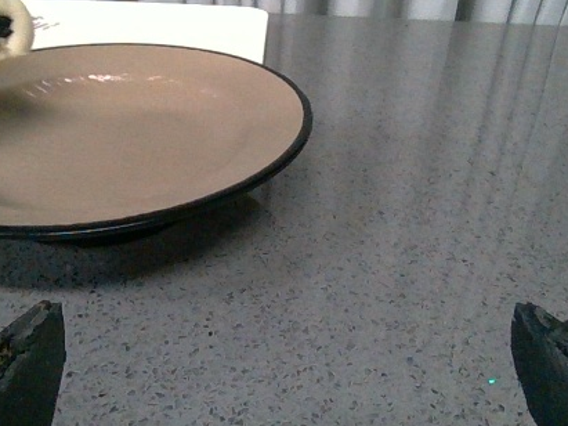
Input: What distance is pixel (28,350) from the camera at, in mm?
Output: 83 mm.
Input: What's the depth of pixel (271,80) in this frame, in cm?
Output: 31.5 cm.
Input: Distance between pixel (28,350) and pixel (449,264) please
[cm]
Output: 21.4 cm.
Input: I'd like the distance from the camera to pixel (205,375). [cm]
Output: 19.5 cm.
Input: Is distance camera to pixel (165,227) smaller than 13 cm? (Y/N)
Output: N.
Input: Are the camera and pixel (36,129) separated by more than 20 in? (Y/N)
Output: N.
